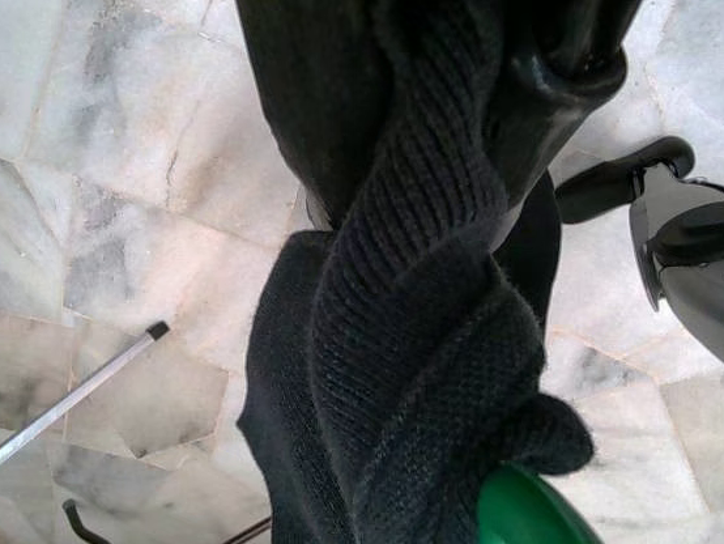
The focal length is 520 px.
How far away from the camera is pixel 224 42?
2.274ft

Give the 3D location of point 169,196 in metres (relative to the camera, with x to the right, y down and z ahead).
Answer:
(-0.291, -0.113, 0.785)

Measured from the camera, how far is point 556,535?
0.200ft

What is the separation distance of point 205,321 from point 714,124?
78.4 centimetres

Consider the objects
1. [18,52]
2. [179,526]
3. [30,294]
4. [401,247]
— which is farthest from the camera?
[179,526]

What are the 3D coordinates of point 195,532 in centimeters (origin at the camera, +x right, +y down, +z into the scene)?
(-35.9, 56.2, 109.0)

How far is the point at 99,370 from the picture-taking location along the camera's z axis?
2.675 ft

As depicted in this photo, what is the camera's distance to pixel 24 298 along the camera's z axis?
0.885m

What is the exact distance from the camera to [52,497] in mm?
1075

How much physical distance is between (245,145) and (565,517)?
739 mm

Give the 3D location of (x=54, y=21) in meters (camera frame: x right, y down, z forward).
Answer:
(-0.411, -0.334, 0.699)

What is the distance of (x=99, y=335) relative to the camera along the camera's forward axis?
900mm

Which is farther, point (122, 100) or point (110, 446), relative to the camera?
point (110, 446)

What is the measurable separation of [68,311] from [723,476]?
46.55 inches

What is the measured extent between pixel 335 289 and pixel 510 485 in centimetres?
3.4

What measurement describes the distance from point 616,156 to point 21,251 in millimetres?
915

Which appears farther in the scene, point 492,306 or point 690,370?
point 690,370

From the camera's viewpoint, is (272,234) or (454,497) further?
(272,234)

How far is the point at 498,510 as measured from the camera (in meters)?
0.065

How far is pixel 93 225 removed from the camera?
32.15 inches

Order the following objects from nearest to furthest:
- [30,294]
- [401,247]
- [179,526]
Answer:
1. [401,247]
2. [30,294]
3. [179,526]

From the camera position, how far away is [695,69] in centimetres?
62.5
